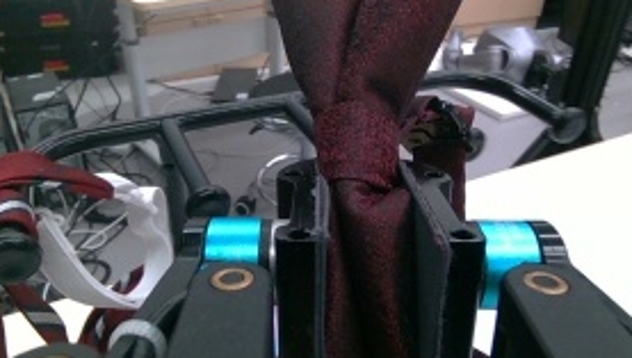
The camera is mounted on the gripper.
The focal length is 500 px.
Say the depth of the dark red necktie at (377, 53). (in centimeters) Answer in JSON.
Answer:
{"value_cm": 10}
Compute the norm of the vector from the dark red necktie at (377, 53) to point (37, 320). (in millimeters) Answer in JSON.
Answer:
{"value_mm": 126}
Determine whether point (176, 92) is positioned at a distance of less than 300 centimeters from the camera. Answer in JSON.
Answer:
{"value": true}
